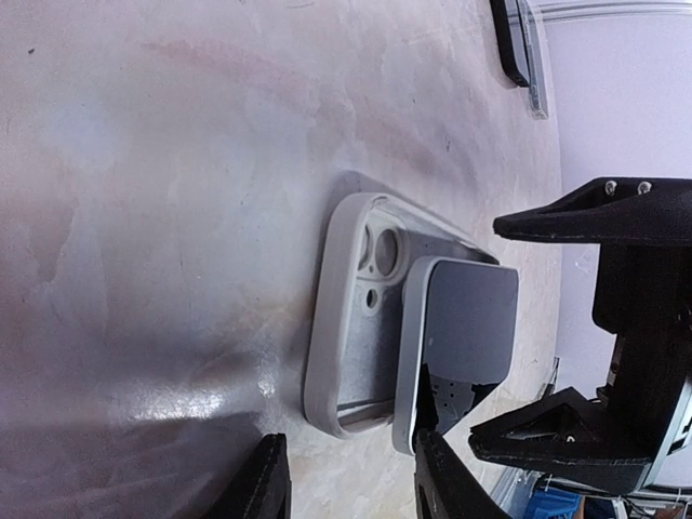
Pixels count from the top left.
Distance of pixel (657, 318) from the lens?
roughly 11.6 centimeters
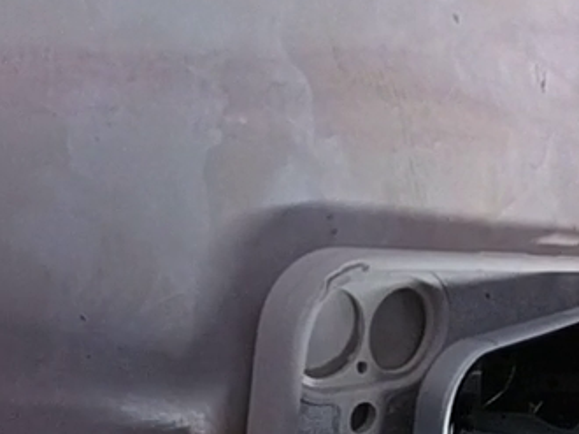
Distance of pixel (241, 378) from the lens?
roughly 10.1 centimeters
